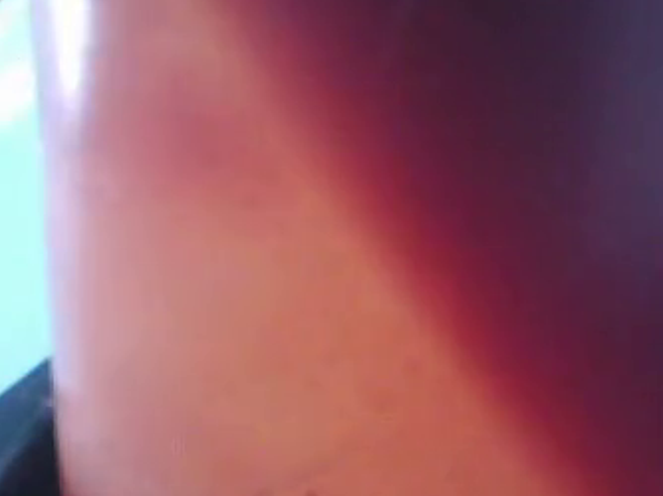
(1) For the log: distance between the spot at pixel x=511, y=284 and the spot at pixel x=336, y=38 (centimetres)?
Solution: About 2.2 cm, straight-line.
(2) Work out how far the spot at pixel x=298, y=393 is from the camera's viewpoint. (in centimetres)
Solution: Close to 7.4 cm.
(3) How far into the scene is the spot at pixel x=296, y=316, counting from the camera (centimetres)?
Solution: 7.2 cm from the camera.
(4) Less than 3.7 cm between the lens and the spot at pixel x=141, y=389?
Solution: No.
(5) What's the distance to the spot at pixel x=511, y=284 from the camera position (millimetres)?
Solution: About 70 mm.
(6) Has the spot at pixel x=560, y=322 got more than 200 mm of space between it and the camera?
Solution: No.
